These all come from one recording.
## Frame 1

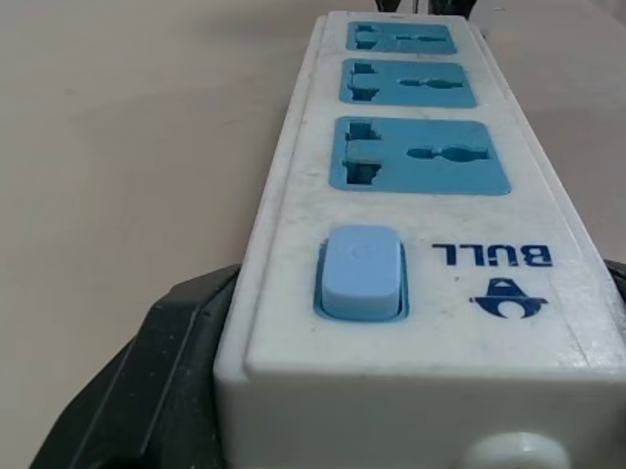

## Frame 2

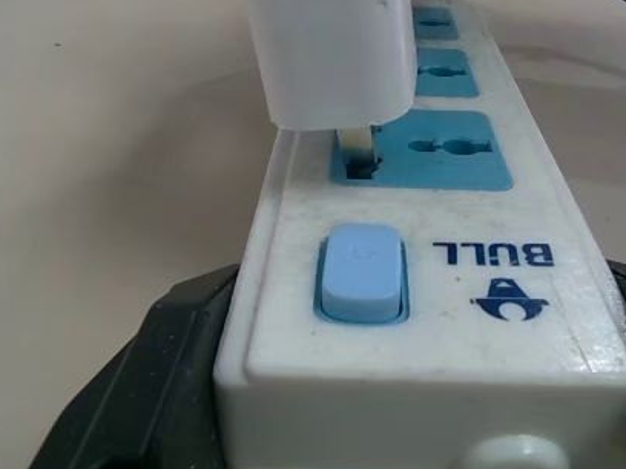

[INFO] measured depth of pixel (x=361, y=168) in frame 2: 0.109m.
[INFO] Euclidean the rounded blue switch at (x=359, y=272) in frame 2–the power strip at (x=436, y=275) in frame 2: 0.013m.
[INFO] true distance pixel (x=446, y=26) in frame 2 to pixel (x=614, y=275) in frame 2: 0.122m.
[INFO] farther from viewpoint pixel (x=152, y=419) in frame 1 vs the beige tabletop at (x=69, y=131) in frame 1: The beige tabletop at (x=69, y=131) in frame 1.
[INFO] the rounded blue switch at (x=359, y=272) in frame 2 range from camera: 0.083m.
